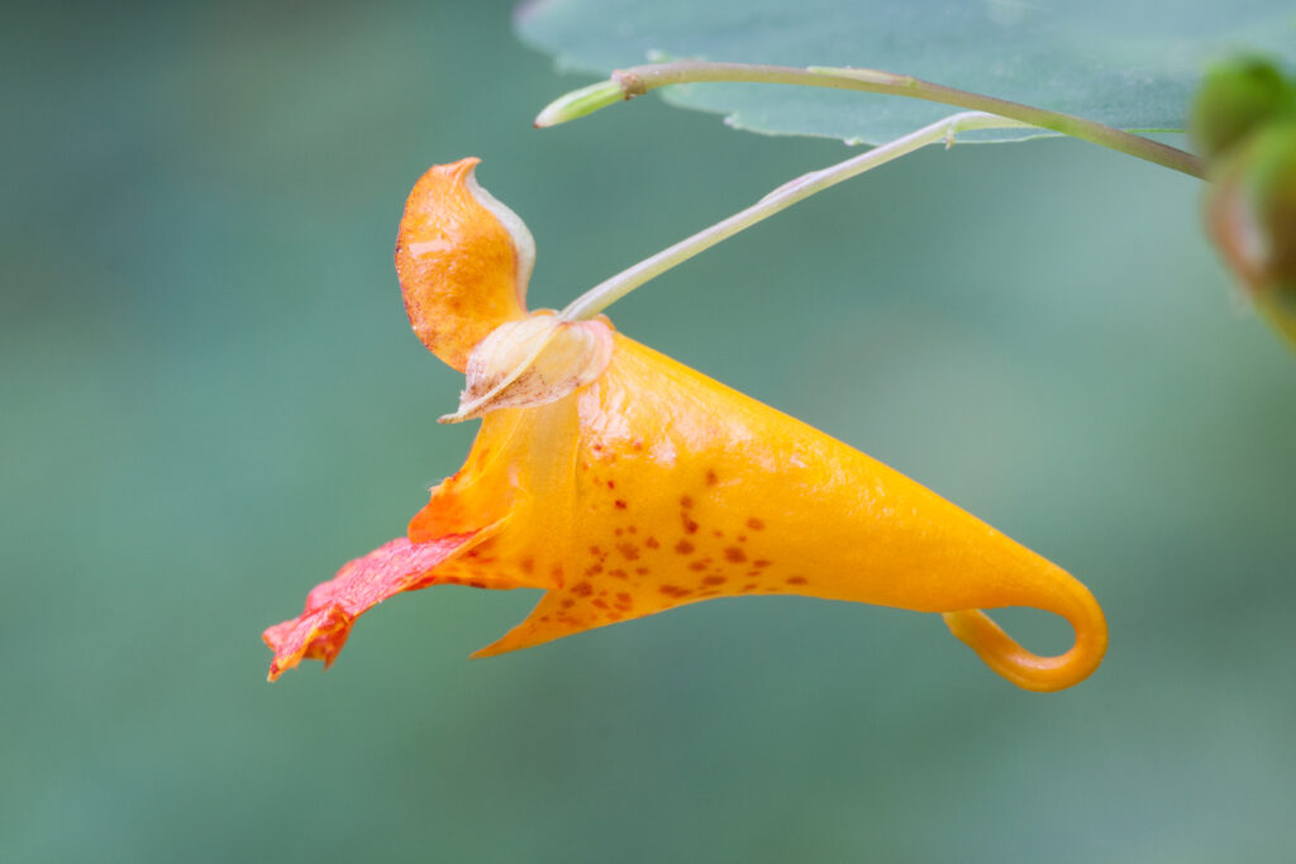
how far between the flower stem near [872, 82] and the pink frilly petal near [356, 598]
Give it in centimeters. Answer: ~2.3 centimeters
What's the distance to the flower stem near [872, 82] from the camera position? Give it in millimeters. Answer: ~50 millimeters
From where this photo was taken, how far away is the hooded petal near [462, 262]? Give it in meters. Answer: ~0.062 meters
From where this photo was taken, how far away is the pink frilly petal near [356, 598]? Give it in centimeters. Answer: ~6.0 centimeters
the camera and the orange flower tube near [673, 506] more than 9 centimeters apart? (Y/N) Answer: N
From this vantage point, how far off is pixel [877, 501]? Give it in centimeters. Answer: ~5.7 centimeters
